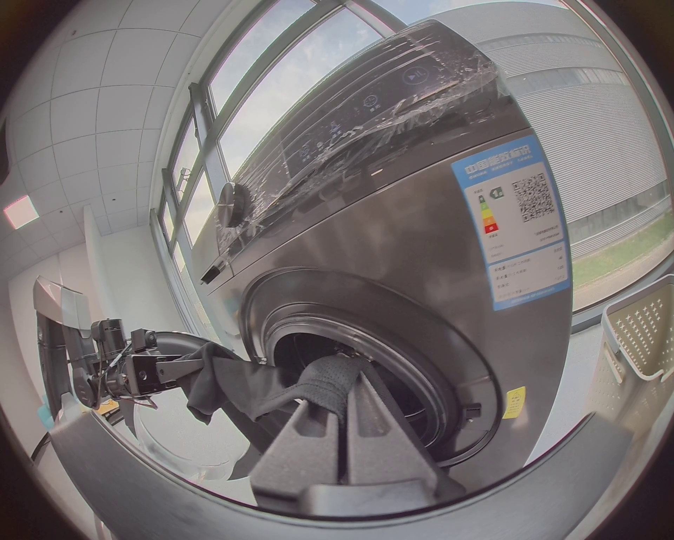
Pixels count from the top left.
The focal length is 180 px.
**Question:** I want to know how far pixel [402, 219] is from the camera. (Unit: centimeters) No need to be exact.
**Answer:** About 13 cm

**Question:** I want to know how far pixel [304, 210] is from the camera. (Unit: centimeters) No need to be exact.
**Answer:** About 16 cm

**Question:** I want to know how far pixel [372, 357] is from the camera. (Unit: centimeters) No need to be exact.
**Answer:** About 19 cm

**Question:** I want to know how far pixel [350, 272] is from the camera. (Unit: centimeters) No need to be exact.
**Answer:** About 16 cm

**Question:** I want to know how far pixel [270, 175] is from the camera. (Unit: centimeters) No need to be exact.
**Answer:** About 17 cm

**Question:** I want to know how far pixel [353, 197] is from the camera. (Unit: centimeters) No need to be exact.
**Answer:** About 14 cm

